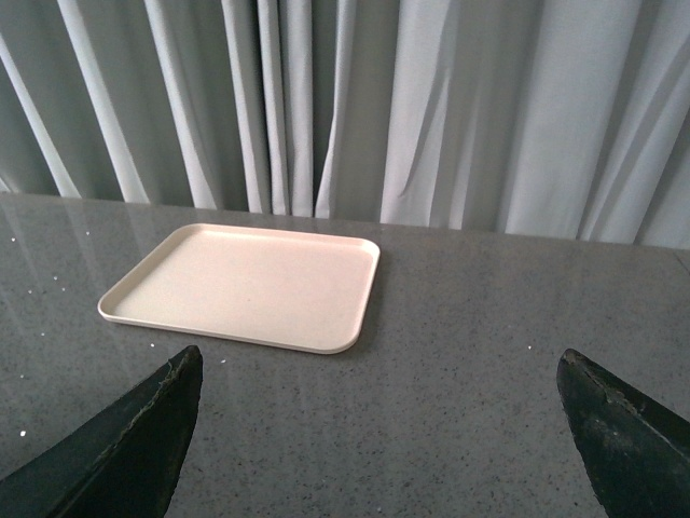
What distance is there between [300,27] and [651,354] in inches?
21.29

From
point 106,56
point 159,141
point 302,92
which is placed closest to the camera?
point 302,92

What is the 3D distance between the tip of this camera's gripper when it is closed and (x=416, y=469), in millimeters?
269

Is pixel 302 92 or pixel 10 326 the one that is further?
pixel 302 92

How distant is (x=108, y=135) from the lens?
67.9 cm

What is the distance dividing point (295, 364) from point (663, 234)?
543mm

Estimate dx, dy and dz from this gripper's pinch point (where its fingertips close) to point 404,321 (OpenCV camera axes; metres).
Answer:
(0.059, 0.041, 0.377)

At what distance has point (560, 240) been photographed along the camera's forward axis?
627 millimetres

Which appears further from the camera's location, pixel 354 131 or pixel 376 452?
pixel 354 131

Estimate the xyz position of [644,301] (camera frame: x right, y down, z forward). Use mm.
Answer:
(354, 45, 503)

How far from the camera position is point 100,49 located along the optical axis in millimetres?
606

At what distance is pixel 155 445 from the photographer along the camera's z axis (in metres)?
0.078

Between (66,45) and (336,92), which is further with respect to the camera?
(66,45)

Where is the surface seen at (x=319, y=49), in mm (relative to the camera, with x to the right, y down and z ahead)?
(-33, -279, 556)

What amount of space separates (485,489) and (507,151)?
1.465 feet

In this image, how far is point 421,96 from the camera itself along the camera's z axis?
53.1cm

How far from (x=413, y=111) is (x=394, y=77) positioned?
2.33 inches

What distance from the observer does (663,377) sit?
403 mm

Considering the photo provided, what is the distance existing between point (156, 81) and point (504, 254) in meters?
0.572

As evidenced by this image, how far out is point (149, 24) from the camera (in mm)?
597

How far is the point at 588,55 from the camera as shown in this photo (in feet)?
1.565

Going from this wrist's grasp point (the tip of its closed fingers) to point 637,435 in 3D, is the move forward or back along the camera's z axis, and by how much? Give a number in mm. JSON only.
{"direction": "back", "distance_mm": 25}

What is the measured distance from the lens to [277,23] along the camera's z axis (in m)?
0.541

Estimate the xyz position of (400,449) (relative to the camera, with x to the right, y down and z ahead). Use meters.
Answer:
(0.045, 0.149, 0.343)

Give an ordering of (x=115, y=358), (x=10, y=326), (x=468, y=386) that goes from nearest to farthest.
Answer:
(x=468, y=386)
(x=115, y=358)
(x=10, y=326)

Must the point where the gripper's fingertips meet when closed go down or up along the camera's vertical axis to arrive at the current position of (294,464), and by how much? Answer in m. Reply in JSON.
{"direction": "down", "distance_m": 0.134}

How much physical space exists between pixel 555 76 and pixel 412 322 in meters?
0.336
